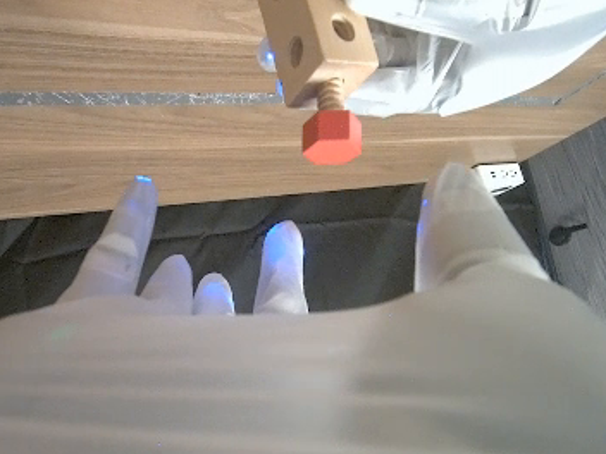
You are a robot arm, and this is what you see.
Would a 1 cm slot accommodate the red-headed screw widthwise? Write 1 for yes and 0 for no. Answer: 0
Give me the range from the camera to the red-headed screw. Answer: 16.0 cm.
